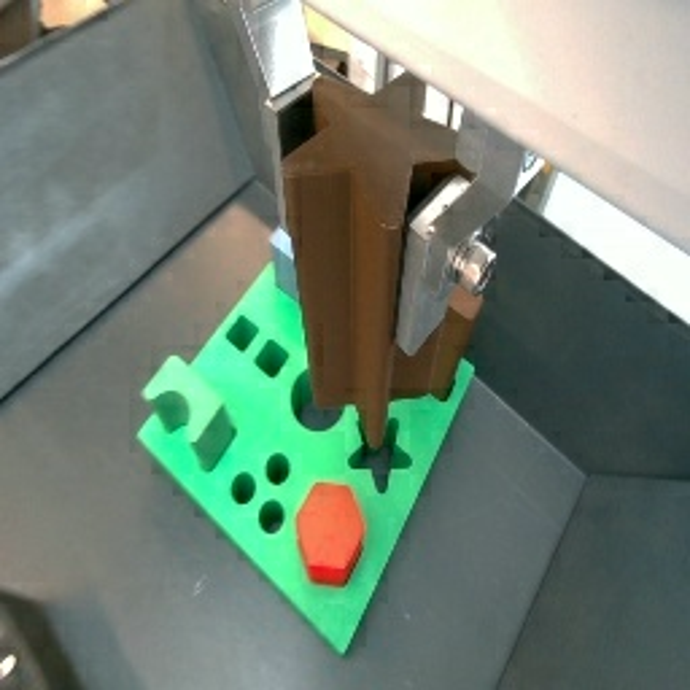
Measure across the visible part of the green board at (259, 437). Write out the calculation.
Physical size ≈ 23.4 cm
Opposite edges: (148, 383), (410, 510)
Size in pixels = √((410 − 148)² + (510 − 383)²) = 291 px
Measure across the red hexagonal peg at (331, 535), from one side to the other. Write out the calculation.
Physical size ≈ 4.6 cm
Opposite edges: (297, 535), (362, 535)
Size in pixels = 362 − 297 = 65 px
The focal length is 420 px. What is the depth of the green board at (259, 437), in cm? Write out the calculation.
Distance = focal length × physical size ÷ size in pixels = 420 × 23.4 ÷ 291 = 33.8 cm
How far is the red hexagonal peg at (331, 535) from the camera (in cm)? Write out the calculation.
Distance = focal length × physical size ÷ size in pixels = 420 × 4.6 ÷ 65 = 29.7 cm
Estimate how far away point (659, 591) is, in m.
0.315
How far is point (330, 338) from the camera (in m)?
0.155
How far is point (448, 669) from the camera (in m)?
0.354
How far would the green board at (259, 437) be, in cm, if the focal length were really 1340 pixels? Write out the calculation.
Distance = focal length × physical size ÷ size in pixels = 1340 × 23.4 ÷ 291 = 107.8 cm
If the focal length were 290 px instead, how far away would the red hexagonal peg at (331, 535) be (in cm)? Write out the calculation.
Distance = focal length × physical size ÷ size in pixels = 290 × 4.6 ÷ 65 = 20.5 cm
